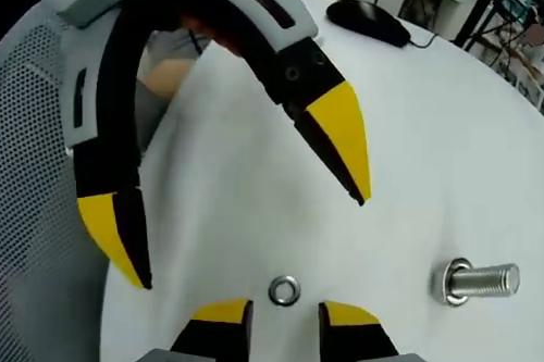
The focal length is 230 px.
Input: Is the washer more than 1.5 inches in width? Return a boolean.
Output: false
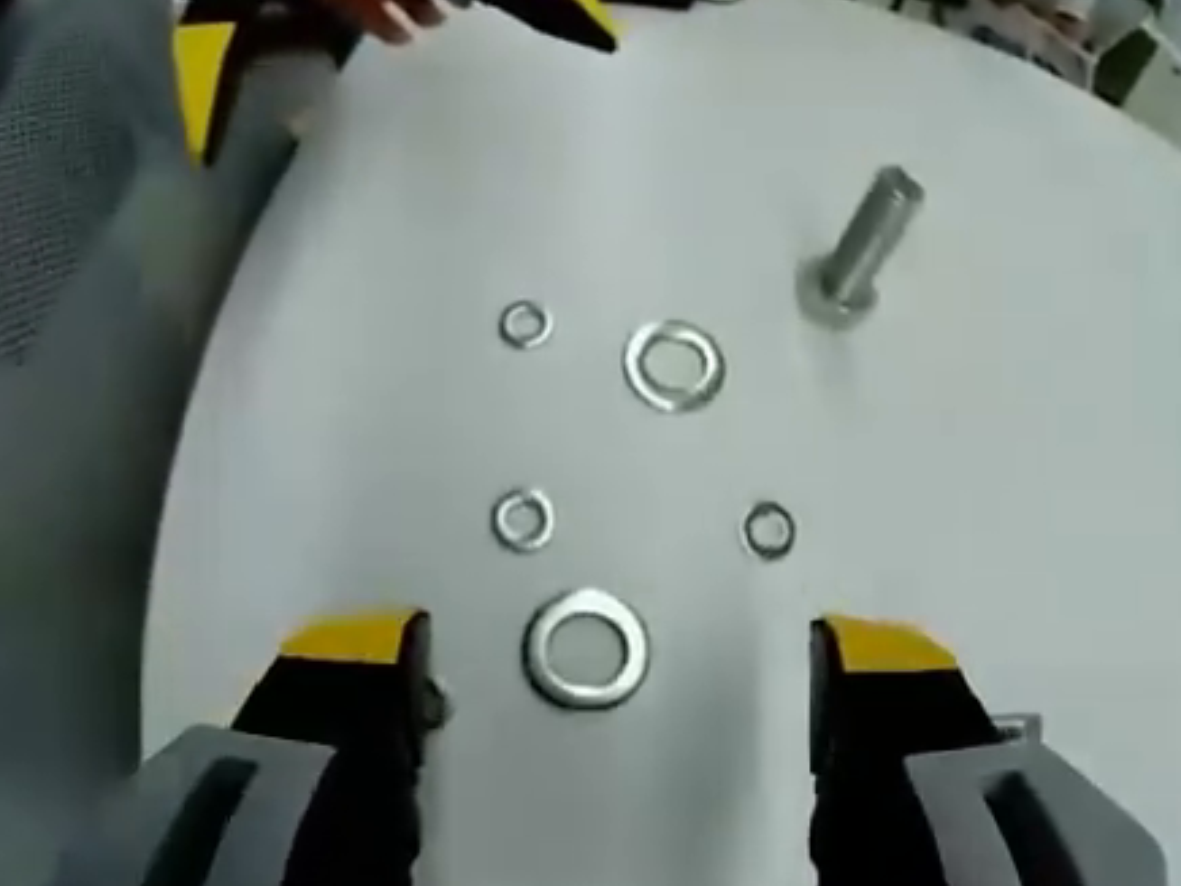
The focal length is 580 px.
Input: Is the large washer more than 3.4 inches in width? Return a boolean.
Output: false
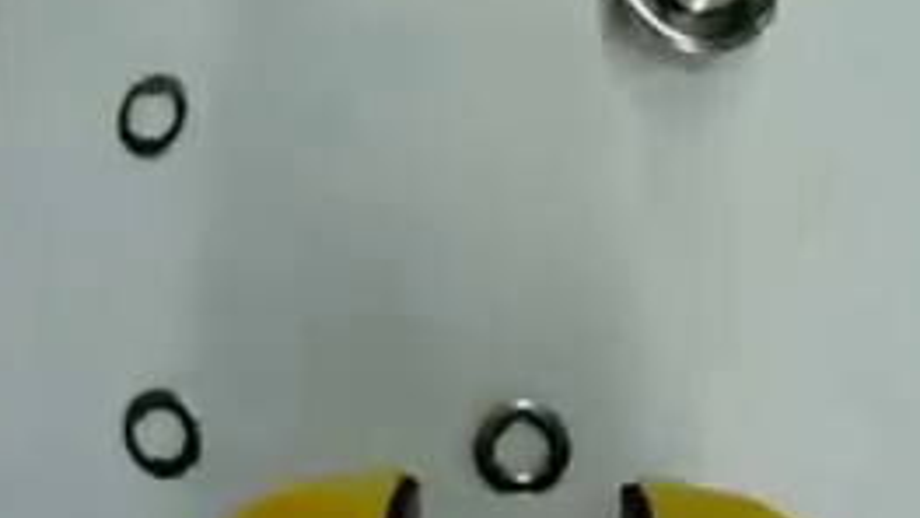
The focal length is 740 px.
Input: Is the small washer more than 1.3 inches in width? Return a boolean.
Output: false
